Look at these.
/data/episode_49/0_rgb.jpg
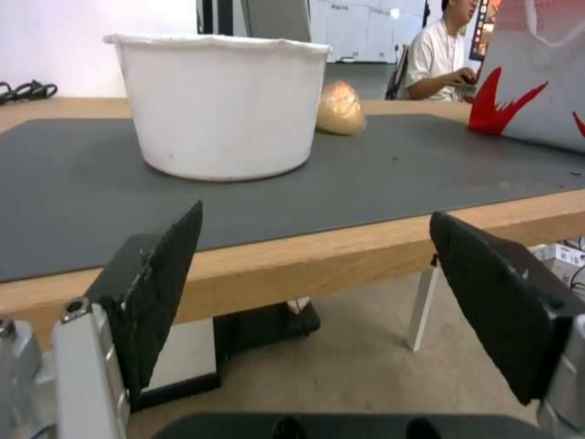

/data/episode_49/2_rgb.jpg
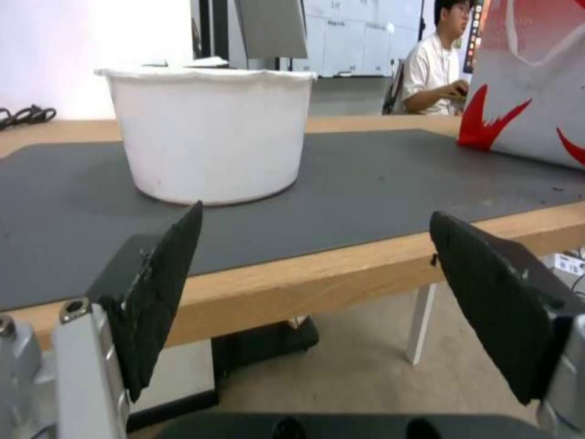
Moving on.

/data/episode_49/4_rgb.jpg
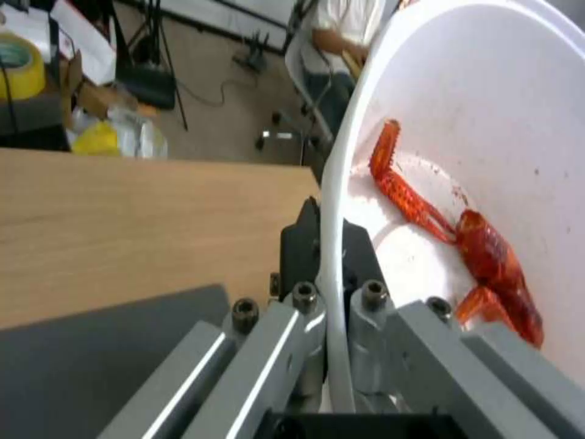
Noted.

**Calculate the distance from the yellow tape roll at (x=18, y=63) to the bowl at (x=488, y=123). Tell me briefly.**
Around 97.7 centimeters, point to point.

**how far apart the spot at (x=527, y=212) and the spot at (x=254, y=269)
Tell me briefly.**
44.5 centimeters or so.

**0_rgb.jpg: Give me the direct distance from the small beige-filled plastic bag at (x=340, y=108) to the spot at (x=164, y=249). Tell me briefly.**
My estimate is 40.1 centimeters.

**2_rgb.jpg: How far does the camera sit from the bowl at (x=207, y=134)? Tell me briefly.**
Estimated at 25.9 centimeters.

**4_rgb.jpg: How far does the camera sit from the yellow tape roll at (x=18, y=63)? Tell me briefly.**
The camera is 71.3 centimeters from the yellow tape roll at (x=18, y=63).

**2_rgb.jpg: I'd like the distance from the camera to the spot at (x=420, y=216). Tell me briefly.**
The depth is 29.4 centimeters.

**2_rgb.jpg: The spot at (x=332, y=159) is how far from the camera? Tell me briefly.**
About 45.3 centimeters.

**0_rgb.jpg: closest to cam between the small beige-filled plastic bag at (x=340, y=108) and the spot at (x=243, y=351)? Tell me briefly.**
It's the small beige-filled plastic bag at (x=340, y=108).

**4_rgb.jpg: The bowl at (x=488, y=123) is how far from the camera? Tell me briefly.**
Around 21.5 centimeters.

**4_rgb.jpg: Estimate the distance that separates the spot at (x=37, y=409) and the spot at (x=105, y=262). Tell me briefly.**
I'd say 16.3 centimeters.

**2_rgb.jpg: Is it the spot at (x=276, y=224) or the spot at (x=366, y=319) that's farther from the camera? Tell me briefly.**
The spot at (x=366, y=319) is the farther one.

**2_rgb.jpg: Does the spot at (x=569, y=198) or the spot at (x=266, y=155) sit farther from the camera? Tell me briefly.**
The spot at (x=569, y=198) is the farther one.

